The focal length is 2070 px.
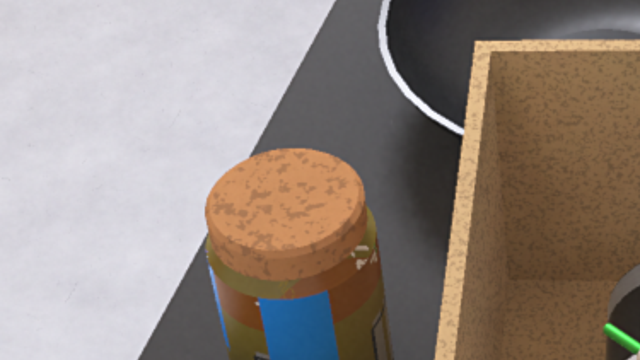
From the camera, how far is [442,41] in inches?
36.10

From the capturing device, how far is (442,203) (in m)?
0.865

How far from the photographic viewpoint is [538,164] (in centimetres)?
77.9

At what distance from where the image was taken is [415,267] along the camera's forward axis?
2.753 ft

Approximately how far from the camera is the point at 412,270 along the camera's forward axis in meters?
0.838
